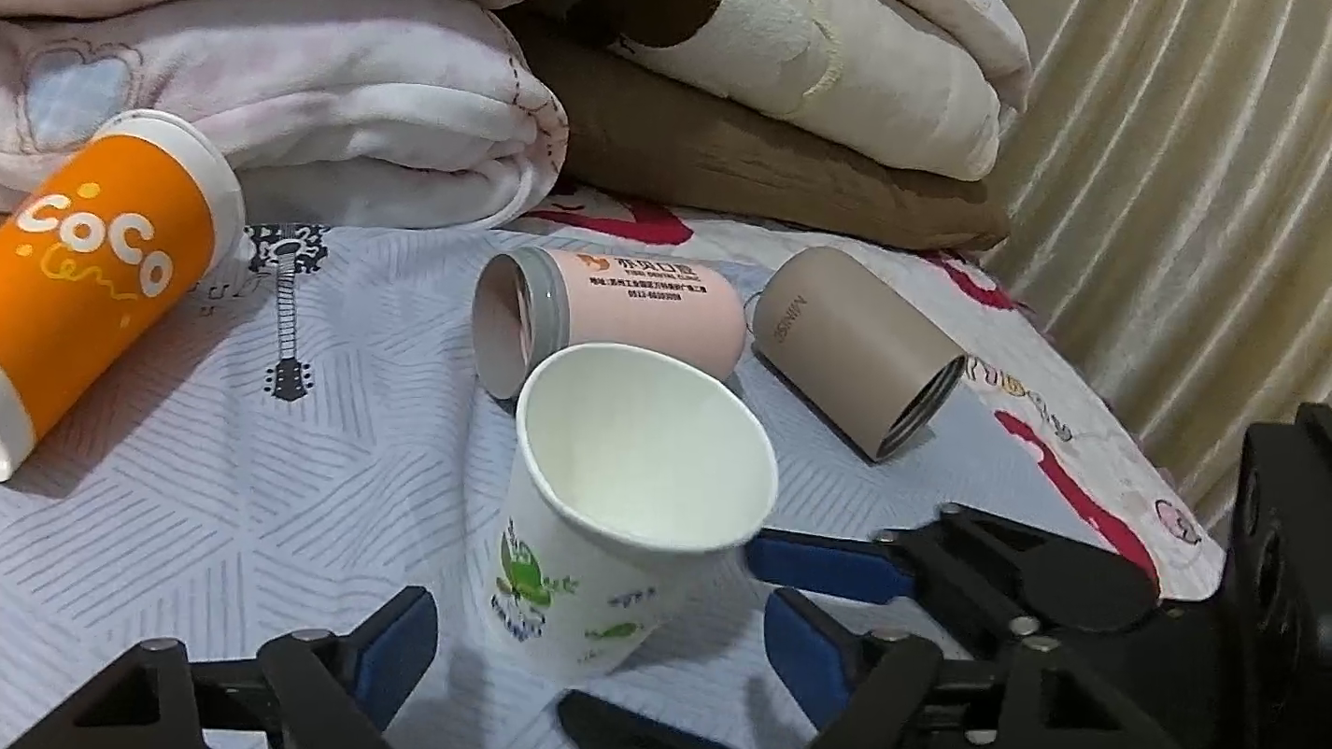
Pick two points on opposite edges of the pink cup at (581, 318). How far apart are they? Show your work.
Physical size ≈ 11.8 cm
Edge pixels: (472, 334), (740, 297)
Size in the image = √((740 - 472)² + (334 - 297)²) = 271 px
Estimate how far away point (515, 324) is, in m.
0.28
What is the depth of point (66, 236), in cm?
17.0
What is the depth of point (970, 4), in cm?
53.3
